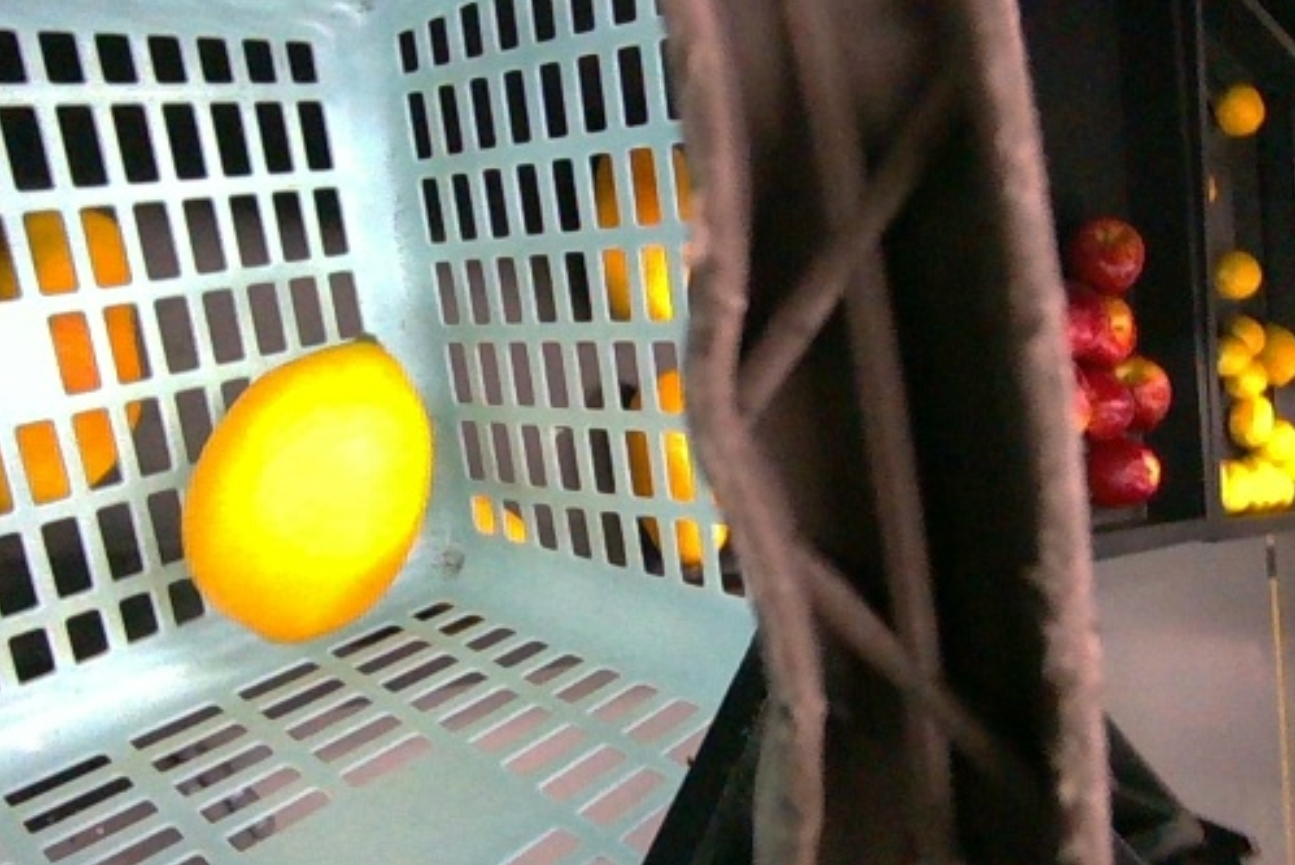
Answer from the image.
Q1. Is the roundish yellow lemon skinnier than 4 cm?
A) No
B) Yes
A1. A)

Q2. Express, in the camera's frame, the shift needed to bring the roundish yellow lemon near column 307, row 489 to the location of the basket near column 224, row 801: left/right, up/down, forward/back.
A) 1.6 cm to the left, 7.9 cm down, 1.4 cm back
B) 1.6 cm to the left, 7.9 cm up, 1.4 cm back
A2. A)

